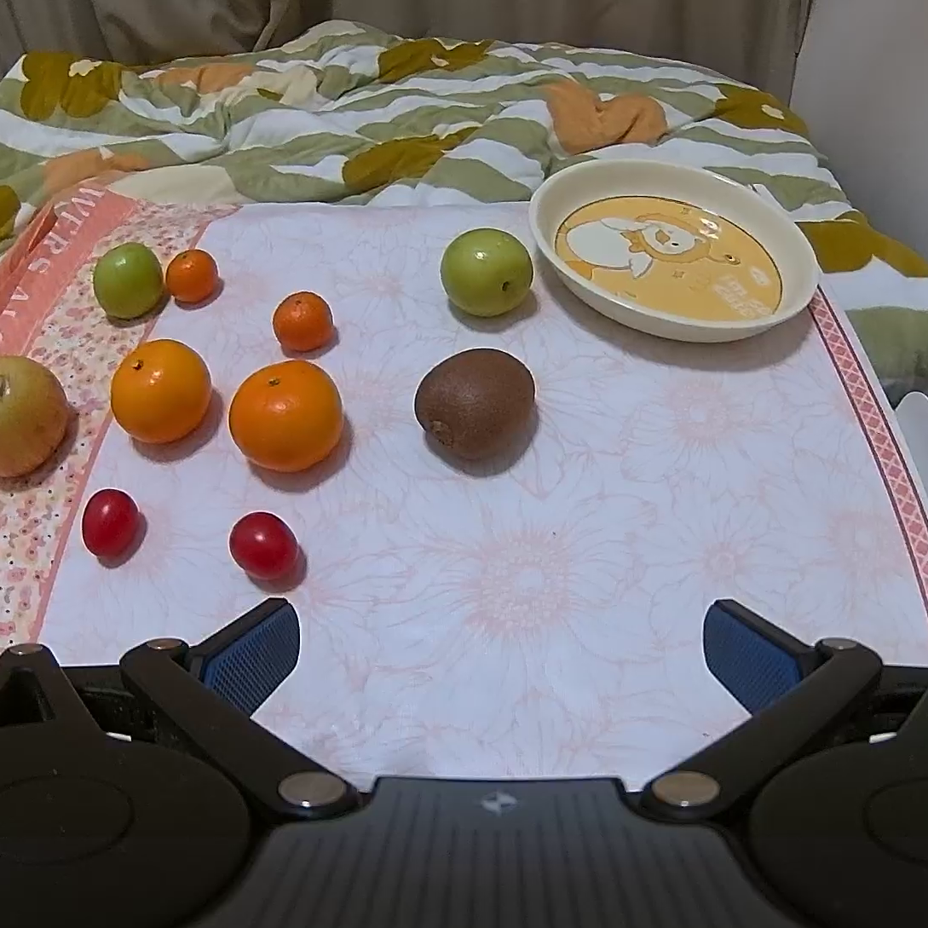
After a horizontal flip of the picture, which one should I tell a viewer is the leftmost, the yellow pear or the green apple? Format: JSON

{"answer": "the green apple"}

Counting pixel columns from the left edge, does the yellow pear come before the middle column? Format: JSON

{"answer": "yes"}

If the cream bowl @ column 673, row 251 were shoved to the left across the picture, would it head toward the edge or the middle? Format: JSON

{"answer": "the middle"}

Is the cream bowl @ column 673, row 251 more or less of a hazard to an arm working on the left side of the view than to one on the right? Format: JSON

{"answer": "less"}

If detections are sorted by top-left-origin y in ascending order, which comes first, the yellow pear or the green apple? Format: JSON

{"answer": "the green apple"}

